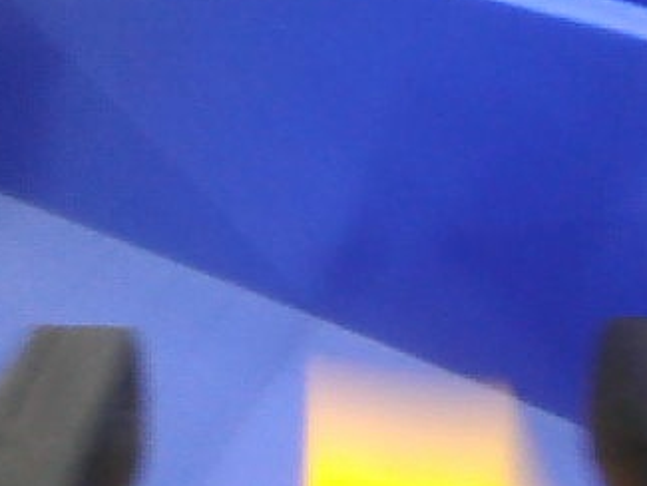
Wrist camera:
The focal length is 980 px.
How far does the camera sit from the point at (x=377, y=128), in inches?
13.7
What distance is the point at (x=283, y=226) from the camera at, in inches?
15.6
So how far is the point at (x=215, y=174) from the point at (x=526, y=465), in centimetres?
16.5
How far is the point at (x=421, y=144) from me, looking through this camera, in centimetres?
34.4
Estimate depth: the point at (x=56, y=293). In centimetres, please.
43.4
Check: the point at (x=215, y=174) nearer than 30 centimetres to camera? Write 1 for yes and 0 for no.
0
